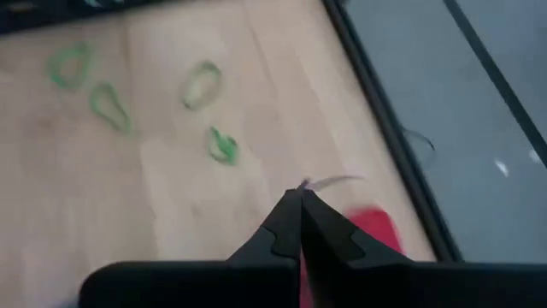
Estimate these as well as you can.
Comparing point [302, 40] with point [134, 166], the object at greater depth is point [302, 40].
From the viewpoint of this photo, point [448, 171] is 1244 mm away.
Looking through the camera, point [180, 15] is about 406 mm away.
Of point [78, 288] and point [445, 97], the one with the larger depth is point [445, 97].
Point [310, 261] has a depth from the camera of 86 mm.
Point [134, 166] and point [310, 261] are 308 mm apart.
Point [445, 97] and point [78, 288] are 1564 mm apart.
